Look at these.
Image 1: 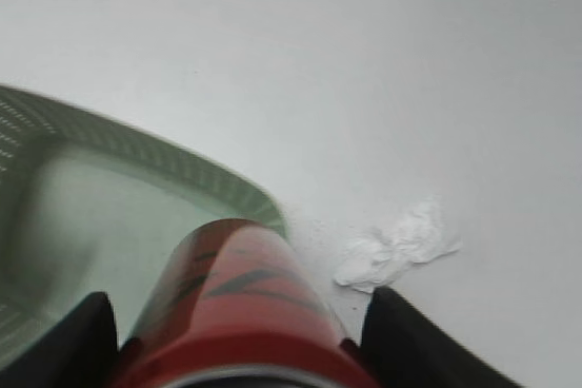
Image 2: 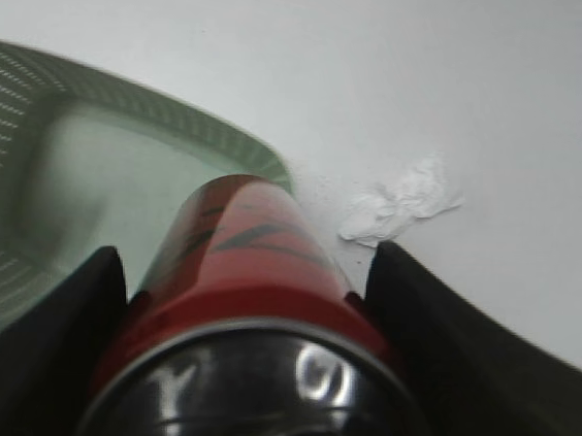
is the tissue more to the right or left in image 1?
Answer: right
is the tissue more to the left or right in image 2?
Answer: right
